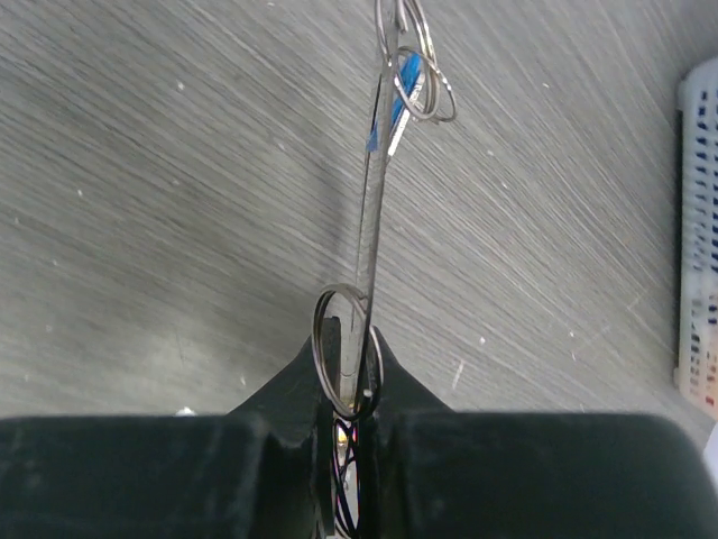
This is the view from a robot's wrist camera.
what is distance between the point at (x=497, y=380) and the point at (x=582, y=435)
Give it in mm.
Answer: 284 millimetres.
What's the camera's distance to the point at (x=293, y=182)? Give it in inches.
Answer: 8.2 inches.
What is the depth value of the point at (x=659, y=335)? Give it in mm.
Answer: 400 millimetres.
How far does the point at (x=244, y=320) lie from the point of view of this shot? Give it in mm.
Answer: 208 millimetres.
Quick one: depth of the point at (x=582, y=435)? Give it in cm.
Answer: 3.3 centimetres.
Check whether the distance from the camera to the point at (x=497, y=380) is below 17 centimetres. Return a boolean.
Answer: False
